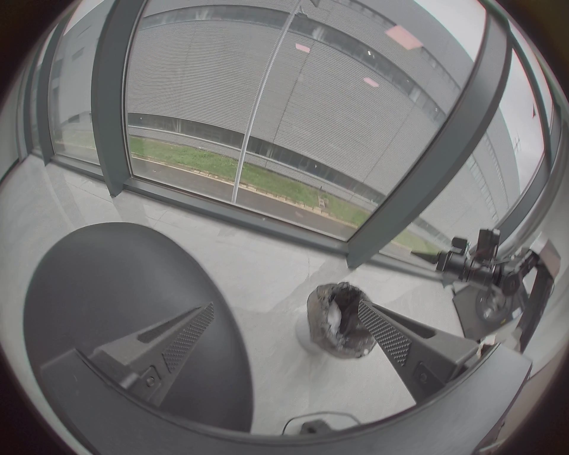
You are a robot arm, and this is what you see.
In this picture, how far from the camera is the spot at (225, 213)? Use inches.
Maybe 29.6 inches.
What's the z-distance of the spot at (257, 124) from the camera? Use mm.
516 millimeters.
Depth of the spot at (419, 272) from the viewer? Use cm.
It's 107.3 centimeters away.
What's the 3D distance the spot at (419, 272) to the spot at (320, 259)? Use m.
I'd say 1.048 meters.
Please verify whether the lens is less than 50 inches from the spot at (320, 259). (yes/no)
Yes.
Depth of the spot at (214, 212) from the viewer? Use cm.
Depth: 73.4 centimeters.
